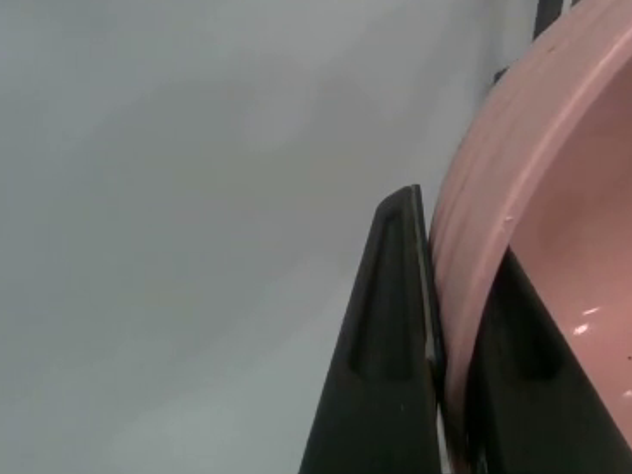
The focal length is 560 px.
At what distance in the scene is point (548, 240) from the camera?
133 millimetres

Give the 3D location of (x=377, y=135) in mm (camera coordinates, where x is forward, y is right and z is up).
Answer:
(216, 24, 39)

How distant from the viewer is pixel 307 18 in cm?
16.5

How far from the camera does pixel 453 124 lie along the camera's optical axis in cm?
23.7

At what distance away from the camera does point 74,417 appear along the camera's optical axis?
0.798ft

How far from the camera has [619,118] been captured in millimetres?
122

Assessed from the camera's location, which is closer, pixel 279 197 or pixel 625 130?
pixel 625 130

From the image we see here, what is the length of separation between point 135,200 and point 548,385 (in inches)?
5.64

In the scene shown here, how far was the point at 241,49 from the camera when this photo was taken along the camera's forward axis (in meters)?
0.162

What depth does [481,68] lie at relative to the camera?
220 millimetres

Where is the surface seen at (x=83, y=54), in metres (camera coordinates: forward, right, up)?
(0.143, -0.055, 0.044)

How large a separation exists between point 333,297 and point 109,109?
0.514ft

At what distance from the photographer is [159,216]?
0.190 m

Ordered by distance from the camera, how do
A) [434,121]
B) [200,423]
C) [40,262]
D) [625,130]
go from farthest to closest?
1. [200,423]
2. [434,121]
3. [40,262]
4. [625,130]

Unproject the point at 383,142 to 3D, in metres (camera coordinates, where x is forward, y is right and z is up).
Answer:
(0.220, 0.027, 0.037)

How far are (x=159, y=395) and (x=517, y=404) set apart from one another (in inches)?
8.80

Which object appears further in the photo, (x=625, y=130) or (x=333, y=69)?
(x=333, y=69)

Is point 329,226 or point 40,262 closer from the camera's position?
point 40,262

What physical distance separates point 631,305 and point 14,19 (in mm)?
163

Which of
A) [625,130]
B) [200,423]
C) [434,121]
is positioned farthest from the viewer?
[200,423]

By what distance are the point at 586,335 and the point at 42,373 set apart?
18.5cm

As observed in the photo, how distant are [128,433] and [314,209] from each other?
0.464ft

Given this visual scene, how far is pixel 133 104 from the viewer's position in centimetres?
15.8
